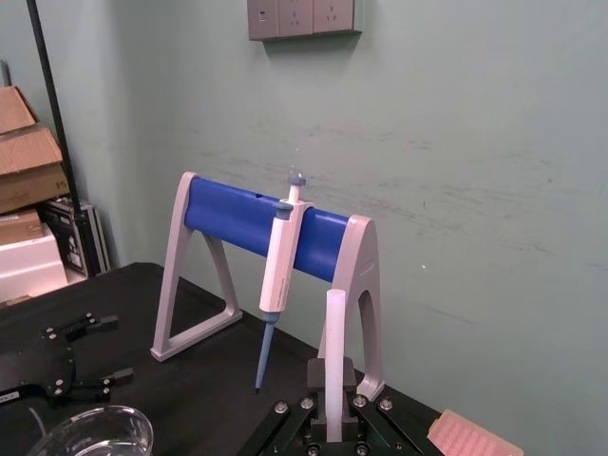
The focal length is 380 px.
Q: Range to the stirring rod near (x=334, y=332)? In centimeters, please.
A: That's 14.8 centimeters.
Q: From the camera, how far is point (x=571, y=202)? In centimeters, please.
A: Looks like 56.1 centimeters.
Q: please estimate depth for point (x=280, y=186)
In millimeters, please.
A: Roughly 909 millimeters.
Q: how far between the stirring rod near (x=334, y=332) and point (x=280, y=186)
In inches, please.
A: Close to 30.7 inches.
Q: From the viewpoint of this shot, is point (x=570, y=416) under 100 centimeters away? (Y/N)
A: Y.
